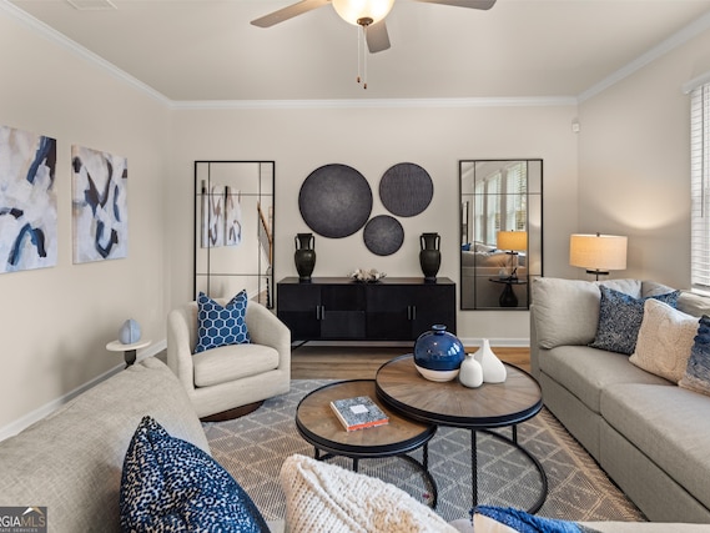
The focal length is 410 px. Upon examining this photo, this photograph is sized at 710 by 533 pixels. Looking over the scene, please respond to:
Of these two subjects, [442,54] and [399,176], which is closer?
[442,54]

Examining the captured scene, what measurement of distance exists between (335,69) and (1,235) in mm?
2714

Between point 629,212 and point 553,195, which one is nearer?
point 629,212

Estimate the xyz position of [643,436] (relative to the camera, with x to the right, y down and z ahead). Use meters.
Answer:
(1.26, 0.74, 1.73)

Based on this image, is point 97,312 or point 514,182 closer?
point 97,312

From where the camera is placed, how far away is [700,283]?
282 cm

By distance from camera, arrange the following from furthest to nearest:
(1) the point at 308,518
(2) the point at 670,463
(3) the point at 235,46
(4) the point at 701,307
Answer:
1. (3) the point at 235,46
2. (4) the point at 701,307
3. (2) the point at 670,463
4. (1) the point at 308,518

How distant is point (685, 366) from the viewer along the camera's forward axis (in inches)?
79.5

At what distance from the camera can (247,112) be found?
14.8 feet

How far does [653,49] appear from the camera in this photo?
10.3 ft

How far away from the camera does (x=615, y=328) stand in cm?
256

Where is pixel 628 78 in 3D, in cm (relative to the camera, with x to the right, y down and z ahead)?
(242, -166, 352)

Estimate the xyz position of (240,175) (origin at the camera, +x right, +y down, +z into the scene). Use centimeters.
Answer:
(-127, -101, 456)

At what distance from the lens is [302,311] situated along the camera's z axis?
412 centimetres

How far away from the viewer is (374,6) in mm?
1884

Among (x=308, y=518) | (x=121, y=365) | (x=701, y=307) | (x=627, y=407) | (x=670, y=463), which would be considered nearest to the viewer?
(x=308, y=518)

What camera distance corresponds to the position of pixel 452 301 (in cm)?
401

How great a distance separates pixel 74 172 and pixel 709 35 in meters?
4.64

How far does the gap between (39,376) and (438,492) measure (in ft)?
9.05

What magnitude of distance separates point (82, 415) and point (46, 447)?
129 millimetres

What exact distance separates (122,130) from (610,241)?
14.2 ft

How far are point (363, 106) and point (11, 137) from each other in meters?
3.04

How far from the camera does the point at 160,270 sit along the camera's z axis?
442 centimetres
